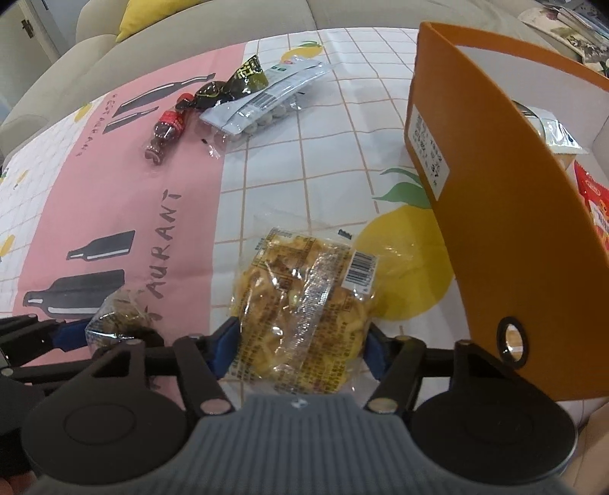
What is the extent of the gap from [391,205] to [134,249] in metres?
0.212

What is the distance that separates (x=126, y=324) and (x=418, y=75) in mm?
244

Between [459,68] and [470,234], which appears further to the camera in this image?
[470,234]

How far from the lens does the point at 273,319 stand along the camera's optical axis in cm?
13.2

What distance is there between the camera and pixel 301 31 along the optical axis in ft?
1.297

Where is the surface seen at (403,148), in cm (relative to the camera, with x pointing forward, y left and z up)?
(22.3, -8.8, 9.4)

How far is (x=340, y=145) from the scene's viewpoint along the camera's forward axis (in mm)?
233

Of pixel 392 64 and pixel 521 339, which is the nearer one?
pixel 521 339

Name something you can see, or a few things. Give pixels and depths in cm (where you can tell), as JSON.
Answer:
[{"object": "orange box", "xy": [495, 228], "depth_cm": 11.6}, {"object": "checked tablecloth", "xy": [327, 152], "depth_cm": 23.1}, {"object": "red packet", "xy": [593, 205]}]

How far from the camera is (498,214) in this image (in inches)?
4.35

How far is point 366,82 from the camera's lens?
274 mm

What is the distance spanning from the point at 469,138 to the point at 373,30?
40.0 cm

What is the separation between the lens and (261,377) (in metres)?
0.125

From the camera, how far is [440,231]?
18.6cm

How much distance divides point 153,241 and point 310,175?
14.0cm

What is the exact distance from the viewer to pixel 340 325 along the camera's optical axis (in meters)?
0.127

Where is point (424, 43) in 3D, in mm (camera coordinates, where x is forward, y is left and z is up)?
(130, -78, 134)

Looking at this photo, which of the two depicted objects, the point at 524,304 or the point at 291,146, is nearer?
the point at 524,304
